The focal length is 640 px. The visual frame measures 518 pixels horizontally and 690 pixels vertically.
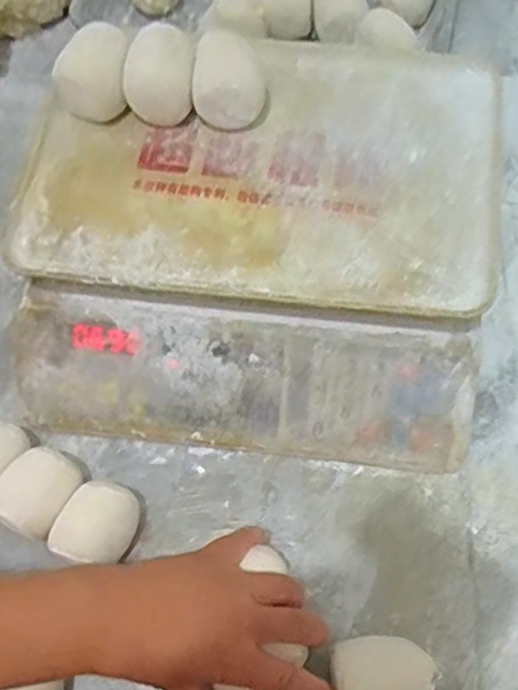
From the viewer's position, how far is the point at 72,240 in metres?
0.48

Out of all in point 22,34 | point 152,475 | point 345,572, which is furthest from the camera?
point 22,34

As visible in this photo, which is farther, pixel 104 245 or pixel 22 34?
pixel 22 34

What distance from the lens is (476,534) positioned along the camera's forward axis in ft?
1.45

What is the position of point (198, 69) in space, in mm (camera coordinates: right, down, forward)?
(-39, -186, 503)

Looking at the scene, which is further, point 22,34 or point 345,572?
point 22,34

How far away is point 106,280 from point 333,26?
0.38 meters

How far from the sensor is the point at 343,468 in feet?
1.56

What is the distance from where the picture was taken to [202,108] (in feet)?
1.63

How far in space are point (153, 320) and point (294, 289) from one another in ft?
0.34

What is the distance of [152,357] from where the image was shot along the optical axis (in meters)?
0.47

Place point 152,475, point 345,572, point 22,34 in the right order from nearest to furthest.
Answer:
point 345,572 < point 152,475 < point 22,34

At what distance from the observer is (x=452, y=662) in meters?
0.40

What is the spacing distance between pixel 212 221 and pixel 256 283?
0.06m

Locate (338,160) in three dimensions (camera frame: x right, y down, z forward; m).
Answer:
(0.060, -0.128, 0.497)

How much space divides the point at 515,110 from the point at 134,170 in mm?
381

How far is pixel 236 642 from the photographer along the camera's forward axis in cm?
34.2

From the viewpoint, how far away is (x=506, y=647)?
0.40 meters

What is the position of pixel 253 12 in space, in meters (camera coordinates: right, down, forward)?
(-0.001, -0.295, 0.664)

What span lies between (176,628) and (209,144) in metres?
0.35

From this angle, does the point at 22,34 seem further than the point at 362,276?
Yes

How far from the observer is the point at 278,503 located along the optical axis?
463 millimetres

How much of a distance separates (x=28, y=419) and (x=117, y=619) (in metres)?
0.21
